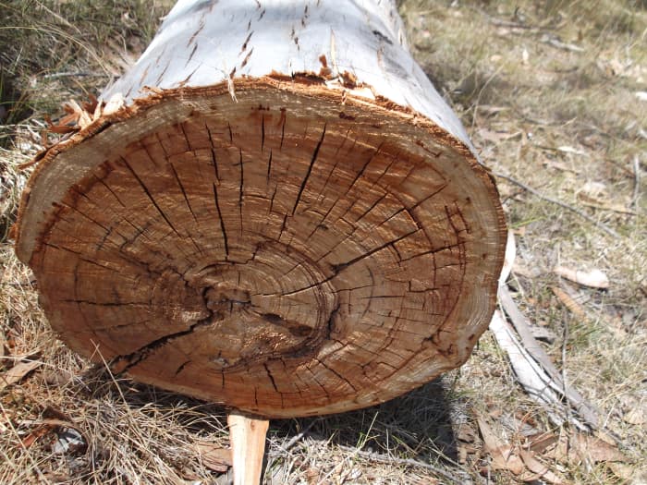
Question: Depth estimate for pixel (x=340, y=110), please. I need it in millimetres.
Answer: 693 millimetres

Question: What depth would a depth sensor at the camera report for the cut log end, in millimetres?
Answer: 785 millimetres

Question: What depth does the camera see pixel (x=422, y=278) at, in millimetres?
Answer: 786 millimetres

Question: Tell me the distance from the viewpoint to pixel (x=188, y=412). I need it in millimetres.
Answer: 911 millimetres

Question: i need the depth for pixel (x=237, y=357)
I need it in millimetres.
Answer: 866 millimetres

